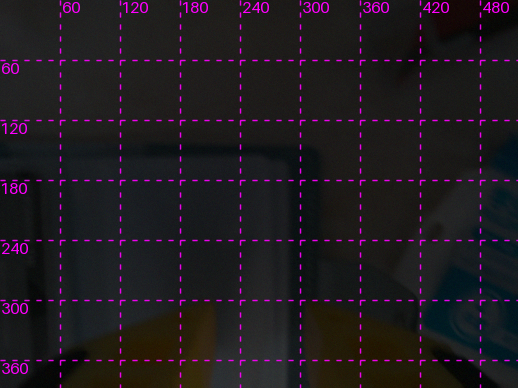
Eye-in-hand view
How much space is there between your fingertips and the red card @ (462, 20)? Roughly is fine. 4 inches
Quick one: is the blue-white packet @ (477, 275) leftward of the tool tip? No
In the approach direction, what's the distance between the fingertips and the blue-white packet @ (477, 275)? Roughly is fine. 1 inch
